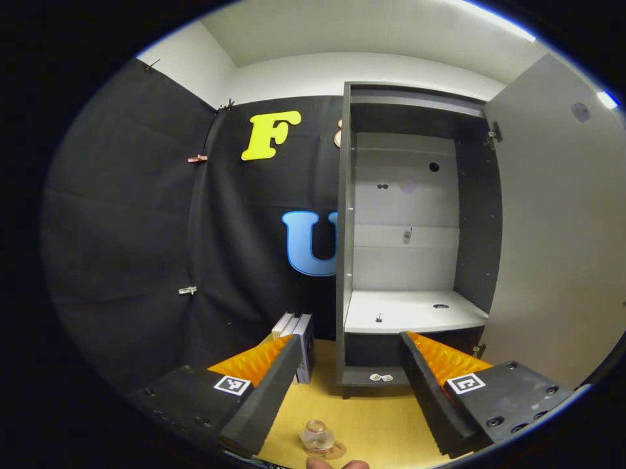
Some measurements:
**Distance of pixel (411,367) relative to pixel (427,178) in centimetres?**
67.1

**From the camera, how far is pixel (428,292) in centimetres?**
58.3

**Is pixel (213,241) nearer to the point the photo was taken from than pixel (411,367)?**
nope

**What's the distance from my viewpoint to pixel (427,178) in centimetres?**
59.6

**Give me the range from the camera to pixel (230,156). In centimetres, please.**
91.3

